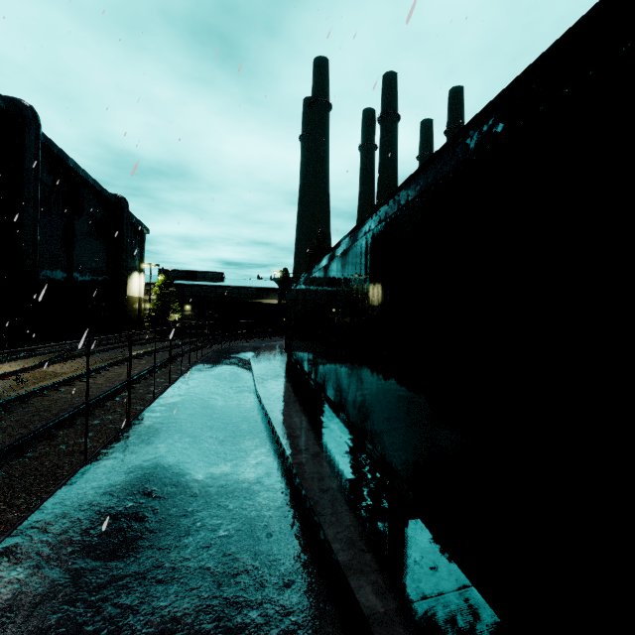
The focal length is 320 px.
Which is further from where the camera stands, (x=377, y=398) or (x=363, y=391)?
(x=363, y=391)

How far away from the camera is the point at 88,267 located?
32781 millimetres

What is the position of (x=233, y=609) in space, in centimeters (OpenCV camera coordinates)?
(-84, 292, 317)

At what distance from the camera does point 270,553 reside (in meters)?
3.94

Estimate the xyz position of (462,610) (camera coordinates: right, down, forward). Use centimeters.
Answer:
(124, 250, 270)

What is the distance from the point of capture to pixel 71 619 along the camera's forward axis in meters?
3.00

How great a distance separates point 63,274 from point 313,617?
34.4 metres

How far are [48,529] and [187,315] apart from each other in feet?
173

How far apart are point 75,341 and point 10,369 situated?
40.2 feet

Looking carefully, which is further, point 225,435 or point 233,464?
point 225,435

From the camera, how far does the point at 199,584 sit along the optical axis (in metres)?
3.45

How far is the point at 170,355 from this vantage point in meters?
11.3

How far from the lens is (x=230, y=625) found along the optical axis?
3.01 m

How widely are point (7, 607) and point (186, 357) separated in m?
15.7

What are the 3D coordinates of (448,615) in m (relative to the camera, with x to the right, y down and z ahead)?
(1.10, 2.49, 2.65)

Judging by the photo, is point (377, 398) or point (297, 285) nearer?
point (377, 398)

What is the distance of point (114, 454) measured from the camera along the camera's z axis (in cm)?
584

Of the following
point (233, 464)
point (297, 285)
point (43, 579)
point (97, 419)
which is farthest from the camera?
point (297, 285)

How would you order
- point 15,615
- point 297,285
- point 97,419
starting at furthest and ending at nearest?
point 297,285 > point 97,419 > point 15,615

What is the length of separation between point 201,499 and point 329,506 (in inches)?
87.8

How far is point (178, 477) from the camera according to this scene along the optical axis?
17.8 feet

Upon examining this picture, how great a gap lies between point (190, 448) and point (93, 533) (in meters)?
2.49

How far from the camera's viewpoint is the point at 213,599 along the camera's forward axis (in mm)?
3275
